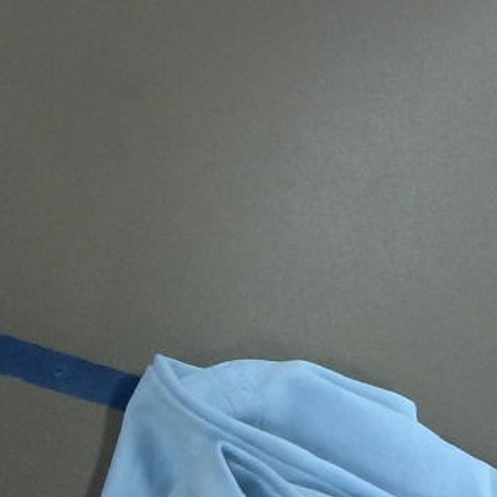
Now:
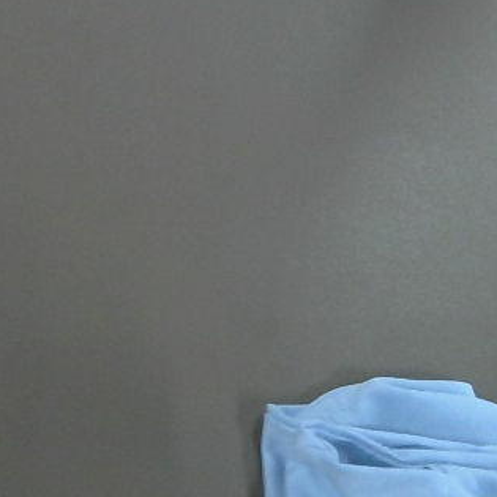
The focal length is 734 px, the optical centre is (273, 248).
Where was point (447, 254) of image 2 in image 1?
[377, 106]
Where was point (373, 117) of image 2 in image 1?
out of view
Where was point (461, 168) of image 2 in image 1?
[432, 28]
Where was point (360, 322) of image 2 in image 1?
[243, 130]
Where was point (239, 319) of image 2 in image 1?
[95, 60]
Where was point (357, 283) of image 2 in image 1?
[258, 87]
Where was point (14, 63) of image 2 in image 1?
out of view
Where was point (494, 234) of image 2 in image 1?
[440, 110]
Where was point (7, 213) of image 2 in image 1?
out of view
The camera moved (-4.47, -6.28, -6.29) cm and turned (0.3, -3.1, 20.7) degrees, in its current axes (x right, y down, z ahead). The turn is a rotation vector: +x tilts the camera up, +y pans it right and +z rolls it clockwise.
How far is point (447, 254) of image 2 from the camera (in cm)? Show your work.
In image 1: (377, 106)
Lens distortion: small
Corrected for the turn = (377, 106) rotated by (-0.3, 3.1, -20.7) degrees = (360, 74)
Parallax in y = 74 - 254 = -180 px
Pixels from centre = 74 - 248 = -174 px
Depth = (focal length × move down - pixels from centre × move ahead) / parallax = (734 × (-6.28) - (-174) × (-6.29)) / (-180) = (-4609.52 - 1094.46) / (-180) = -5703.98 / (-180) = 31.7 cm
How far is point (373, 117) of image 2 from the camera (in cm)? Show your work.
In image 1: out of view, so can't triangulate
Depth ≈ 33.7 cm
